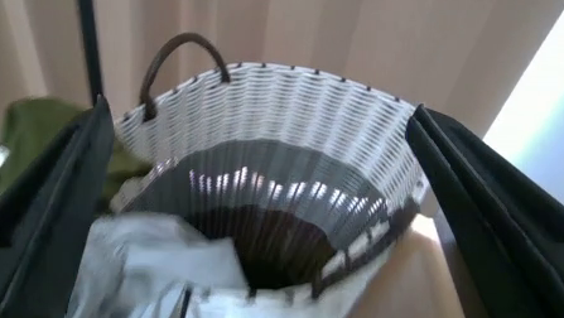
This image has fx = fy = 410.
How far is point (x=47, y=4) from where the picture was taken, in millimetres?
Roughly 720mm.
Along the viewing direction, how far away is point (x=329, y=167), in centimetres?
Roughly 69.9cm.
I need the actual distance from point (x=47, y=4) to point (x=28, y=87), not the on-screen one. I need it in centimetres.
Roughly 22.3cm.
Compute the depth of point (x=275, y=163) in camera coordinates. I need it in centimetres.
Roughly 70.9cm.
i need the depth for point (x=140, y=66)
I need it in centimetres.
Roughly 82.9cm.
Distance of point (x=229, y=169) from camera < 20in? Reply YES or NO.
NO.
